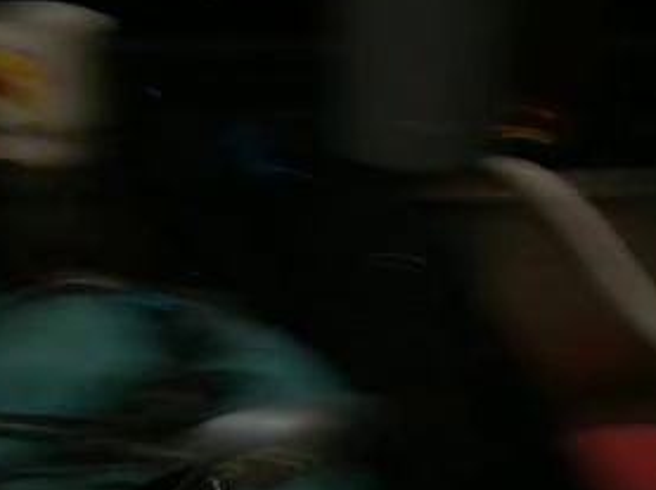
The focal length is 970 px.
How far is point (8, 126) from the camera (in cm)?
56.6
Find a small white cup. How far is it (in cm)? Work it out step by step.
Location: (29, 60)
Edge pixels: (28, 1), (28, 164)
Span in pixels = 164 − 1 = 163 px
True span ≈ 9.9 cm
Distance = focal length × true span ÷ span in pixels = 970 × 9.9 ÷ 163 = 58.9 cm
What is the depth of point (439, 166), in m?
0.588
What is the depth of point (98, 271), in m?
0.445
